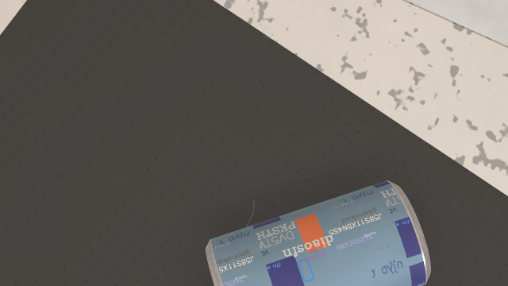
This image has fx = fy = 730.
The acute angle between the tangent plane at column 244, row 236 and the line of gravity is 31°.
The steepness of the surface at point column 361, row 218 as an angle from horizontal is 29°.
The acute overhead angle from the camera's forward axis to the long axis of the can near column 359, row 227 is 75°.
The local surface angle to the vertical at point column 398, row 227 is 81°.
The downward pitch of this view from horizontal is 81°.
